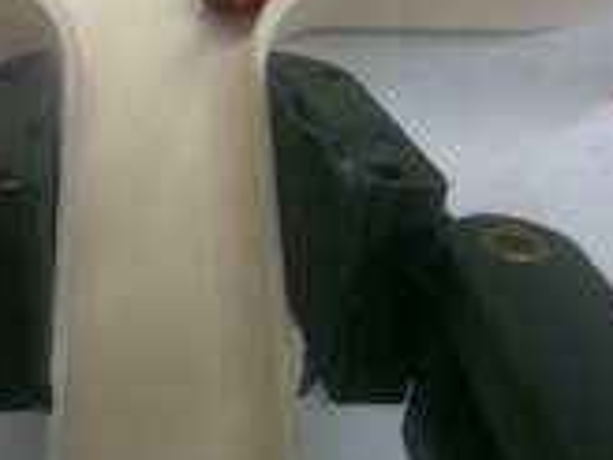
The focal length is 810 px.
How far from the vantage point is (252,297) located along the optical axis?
0.104m

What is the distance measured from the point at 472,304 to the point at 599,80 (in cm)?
7.9

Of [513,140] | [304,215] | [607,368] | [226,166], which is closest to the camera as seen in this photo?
[607,368]

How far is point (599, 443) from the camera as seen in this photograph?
0.055m

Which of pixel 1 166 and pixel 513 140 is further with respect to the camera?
pixel 513 140

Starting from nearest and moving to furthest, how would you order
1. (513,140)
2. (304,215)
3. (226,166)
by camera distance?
(304,215) < (226,166) < (513,140)

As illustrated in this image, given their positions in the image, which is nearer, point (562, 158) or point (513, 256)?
point (513, 256)

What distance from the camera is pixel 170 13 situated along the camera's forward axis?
11.1cm

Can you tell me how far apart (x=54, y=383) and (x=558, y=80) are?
3.47 inches

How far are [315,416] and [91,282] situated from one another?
0.106ft

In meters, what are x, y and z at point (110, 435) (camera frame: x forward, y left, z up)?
(0.096, 0.023, -0.025)

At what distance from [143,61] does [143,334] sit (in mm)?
37

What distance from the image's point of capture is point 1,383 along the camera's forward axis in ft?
0.237

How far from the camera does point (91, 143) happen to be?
0.104 m

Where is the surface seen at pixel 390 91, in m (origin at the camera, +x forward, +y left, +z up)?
(0.123, -0.012, 0.020)

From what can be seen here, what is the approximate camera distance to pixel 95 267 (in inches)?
4.00

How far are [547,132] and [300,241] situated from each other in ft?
0.187

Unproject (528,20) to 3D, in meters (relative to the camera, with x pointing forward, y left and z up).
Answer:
(0.123, -0.031, 0.030)

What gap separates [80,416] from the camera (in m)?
0.096

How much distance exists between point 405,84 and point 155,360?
0.056m

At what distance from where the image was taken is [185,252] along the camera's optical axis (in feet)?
0.343

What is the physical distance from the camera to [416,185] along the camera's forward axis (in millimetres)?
74
